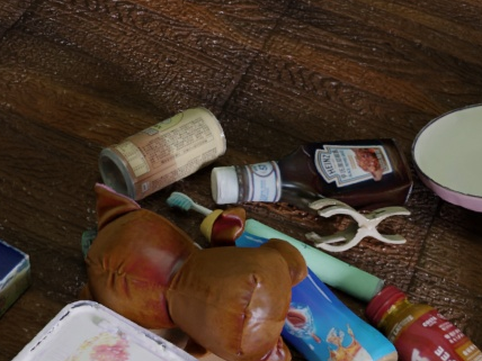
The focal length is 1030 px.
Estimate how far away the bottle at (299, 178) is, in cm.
102.5
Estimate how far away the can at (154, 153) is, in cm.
100.3
